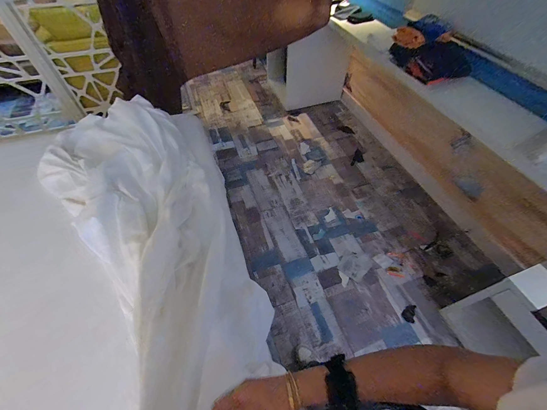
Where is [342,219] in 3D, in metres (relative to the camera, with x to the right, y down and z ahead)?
(0.469, 0.100, 1.652)

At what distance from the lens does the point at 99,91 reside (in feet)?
6.296

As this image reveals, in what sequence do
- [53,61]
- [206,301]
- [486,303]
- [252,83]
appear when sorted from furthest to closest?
[252,83]
[53,61]
[486,303]
[206,301]

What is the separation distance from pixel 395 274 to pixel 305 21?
1.815m

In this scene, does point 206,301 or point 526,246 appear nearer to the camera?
point 206,301

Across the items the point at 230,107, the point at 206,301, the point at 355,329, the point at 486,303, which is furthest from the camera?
the point at 230,107

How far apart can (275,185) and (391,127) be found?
119.6cm

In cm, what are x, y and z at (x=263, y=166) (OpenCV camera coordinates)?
(-7.8, -29.6, 189.2)

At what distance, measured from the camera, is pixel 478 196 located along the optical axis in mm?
1256

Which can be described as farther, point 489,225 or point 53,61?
point 53,61

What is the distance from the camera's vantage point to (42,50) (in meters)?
1.613

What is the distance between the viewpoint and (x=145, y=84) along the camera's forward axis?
2.003 meters

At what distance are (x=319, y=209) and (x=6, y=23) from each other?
223.9 cm

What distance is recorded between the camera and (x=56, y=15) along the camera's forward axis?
60.16 inches

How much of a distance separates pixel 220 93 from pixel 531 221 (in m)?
2.478

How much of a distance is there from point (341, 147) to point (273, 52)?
3.391ft

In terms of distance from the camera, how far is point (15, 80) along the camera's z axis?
1.685 m

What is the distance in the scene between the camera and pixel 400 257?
1.442 meters

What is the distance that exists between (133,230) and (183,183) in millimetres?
269

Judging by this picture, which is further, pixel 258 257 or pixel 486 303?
pixel 258 257

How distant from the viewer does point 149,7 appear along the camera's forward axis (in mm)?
1718

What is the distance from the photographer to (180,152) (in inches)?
44.98

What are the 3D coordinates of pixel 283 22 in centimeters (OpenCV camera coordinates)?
(7.7, -141.0, 188.0)
